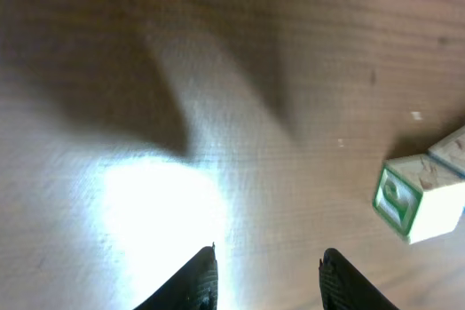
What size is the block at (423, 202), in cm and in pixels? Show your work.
True size ≈ 4.5 cm
Opposite edges: (380, 175), (456, 223)
Size in the image = √((456 - 380)² + (223 - 175)²) = 90 px
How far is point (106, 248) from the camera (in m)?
0.12
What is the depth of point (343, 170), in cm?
14.5
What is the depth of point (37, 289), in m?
0.12
